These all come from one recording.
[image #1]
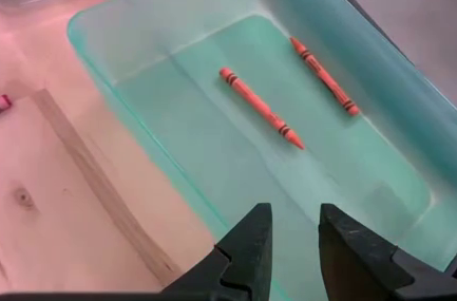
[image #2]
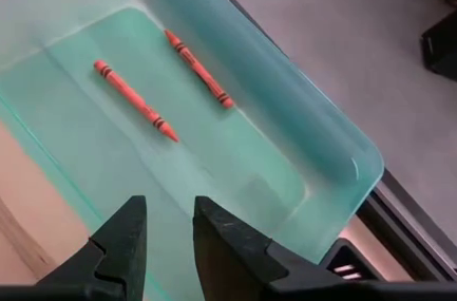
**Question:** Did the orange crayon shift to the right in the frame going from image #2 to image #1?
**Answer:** Yes.

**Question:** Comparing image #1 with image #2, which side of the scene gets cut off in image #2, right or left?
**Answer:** Left.

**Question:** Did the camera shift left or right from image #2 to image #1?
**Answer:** Left.

